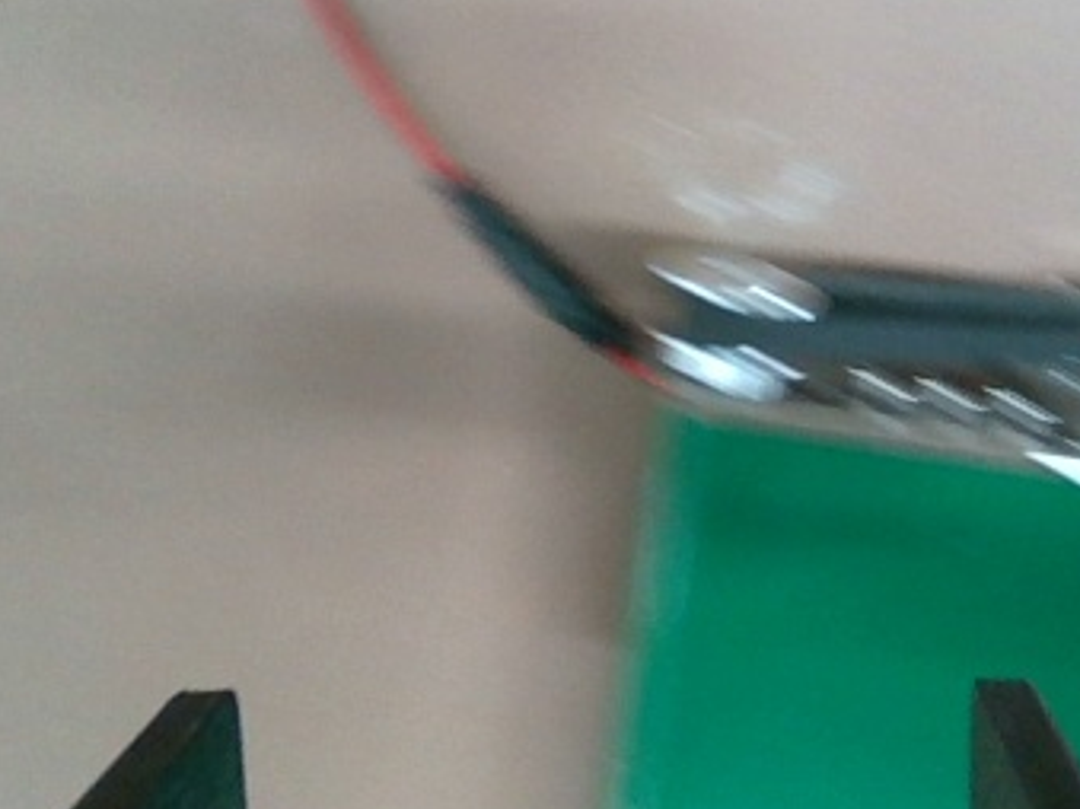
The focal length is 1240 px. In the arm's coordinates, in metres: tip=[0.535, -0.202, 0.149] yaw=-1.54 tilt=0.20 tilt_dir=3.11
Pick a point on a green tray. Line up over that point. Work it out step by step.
Green tray: at (833, 584)
Going straight down, the gripper lands at: (657, 318)
Offset right in the image ≈ 0.038 m
Offset up in the image ≈ -0.035 m
Image right, in the arm's axes = (cos(yaw), sin(yaw)) = (cos(-1.54), sin(-1.54)) = (0.031, -1.000)
Image up, in the arm's axes = (-sin(yaw), cos(yaw)) = (1.000, 0.031)
Move = offset right * image right + offset up * image up = 0.038 * (0.031, -1.000) + (-0.035) * (1.000, 0.031) = (-0.034, -0.039) m
Goal = tip + move = (0.535, -0.202) + (-0.034, -0.039) = (0.501, -0.241) m
Distance to move = sqrt((-0.034)^2 + (-0.039)^2) = 0.052 m
Lined up to begin with (within 0.02 m)? 0.052 >= 0.02, so no
